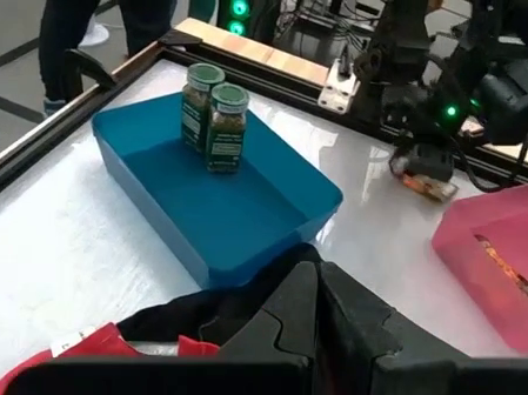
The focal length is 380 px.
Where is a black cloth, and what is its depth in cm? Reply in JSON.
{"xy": [206, 315], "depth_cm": 34.4}
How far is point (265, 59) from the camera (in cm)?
72.8
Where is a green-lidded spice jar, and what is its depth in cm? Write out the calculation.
Position in the image: (206, 75)
Opposite edges: (186, 143), (208, 65)
Apparent size = √((208 - 186)² + (143 - 65)²) = 81 px
Real size ≈ 10.7 cm
Depth = focal length × real size / apparent size = 380 × 10.7 / 81 = 50.2 cm
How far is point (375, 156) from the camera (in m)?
0.613
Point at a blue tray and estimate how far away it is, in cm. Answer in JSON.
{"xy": [227, 219], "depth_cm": 46.3}
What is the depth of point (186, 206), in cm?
46.1
